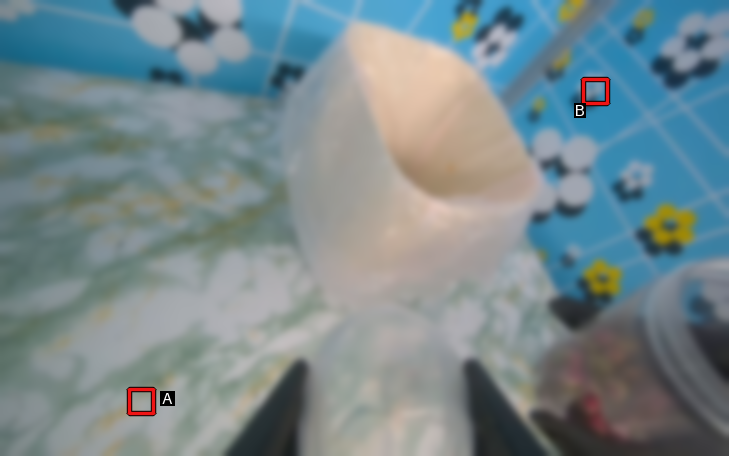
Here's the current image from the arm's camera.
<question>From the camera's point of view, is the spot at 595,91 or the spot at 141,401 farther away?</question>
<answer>the spot at 595,91</answer>
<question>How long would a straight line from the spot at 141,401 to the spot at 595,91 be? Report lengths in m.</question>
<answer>0.922 metres</answer>
